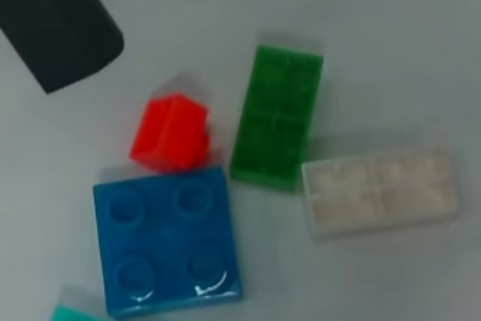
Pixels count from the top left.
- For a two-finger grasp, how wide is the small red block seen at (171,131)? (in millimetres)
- Looks like 18 mm.
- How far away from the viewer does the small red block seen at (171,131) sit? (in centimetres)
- Approximately 20.6 cm.
